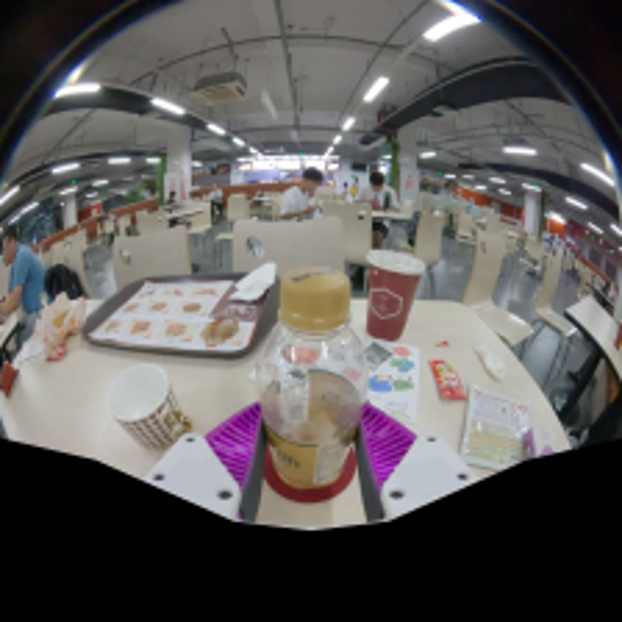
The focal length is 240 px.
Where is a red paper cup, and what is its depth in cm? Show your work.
Location: (392, 292)
Edge pixels: (370, 295), (415, 295)
Size in the image = 415 - 370 = 45 px
Physical size ~ 6.6 cm
Depth = focal length * physical size / size in the image = 240 * 6.6 / 45 = 35.2 cm
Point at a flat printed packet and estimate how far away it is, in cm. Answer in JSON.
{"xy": [495, 426], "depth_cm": 20.3}
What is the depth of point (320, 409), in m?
0.094
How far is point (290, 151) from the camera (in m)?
6.814
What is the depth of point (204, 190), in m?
5.901
